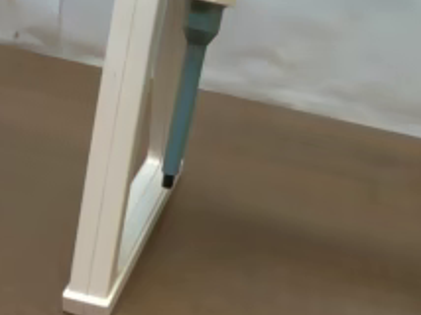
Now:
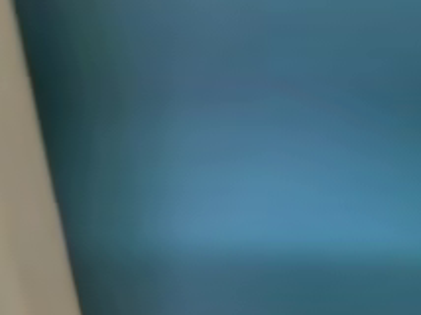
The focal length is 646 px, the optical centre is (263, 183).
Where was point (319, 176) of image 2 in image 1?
out of view
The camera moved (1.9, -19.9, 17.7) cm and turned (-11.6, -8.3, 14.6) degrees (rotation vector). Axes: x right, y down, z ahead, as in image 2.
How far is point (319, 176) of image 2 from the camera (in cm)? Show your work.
Match in image 1: out of view, so can't triangulate
Depth by eye ≈ 6.3 cm
